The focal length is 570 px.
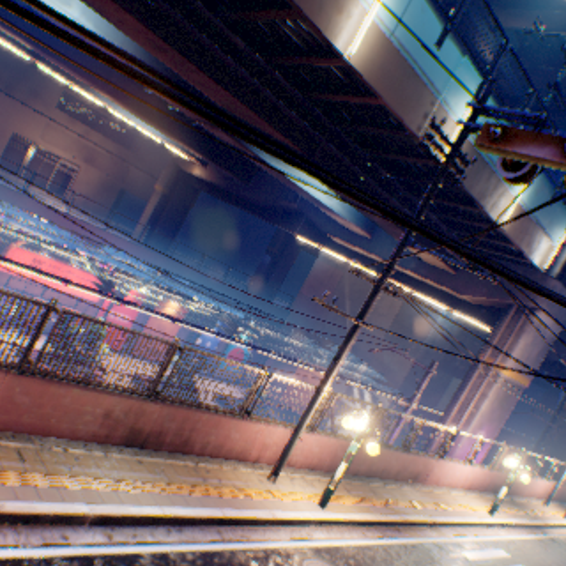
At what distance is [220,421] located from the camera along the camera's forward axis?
11854 mm

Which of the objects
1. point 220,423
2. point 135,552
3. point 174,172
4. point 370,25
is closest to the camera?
point 135,552

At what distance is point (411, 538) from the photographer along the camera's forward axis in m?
14.3

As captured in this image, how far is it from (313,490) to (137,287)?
21.9 metres

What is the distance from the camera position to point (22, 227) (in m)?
30.6

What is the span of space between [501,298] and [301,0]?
1677cm

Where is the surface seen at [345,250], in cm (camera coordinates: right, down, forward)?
(364, -181, 3300)

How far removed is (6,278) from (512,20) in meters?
33.8

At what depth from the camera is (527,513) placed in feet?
78.0

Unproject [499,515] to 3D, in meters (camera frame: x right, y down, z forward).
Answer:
(8.14, 8.77, 20.82)

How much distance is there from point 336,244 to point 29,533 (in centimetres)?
2765

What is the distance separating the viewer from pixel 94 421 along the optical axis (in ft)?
32.3

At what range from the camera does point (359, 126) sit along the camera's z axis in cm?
1754

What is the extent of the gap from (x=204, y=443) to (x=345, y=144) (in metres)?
11.2

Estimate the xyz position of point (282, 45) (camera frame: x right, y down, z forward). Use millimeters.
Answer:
(-24, -6122, 15065)

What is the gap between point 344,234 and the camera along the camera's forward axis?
31.5 metres

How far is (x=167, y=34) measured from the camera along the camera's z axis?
46.6 feet

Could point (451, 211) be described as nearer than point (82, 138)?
Yes

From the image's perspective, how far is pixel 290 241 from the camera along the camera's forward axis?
5605 cm

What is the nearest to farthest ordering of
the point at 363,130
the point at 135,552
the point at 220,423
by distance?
the point at 135,552 → the point at 220,423 → the point at 363,130

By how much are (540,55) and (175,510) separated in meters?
41.3

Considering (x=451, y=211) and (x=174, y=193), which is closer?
(x=451, y=211)

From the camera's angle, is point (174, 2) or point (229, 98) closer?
point (174, 2)
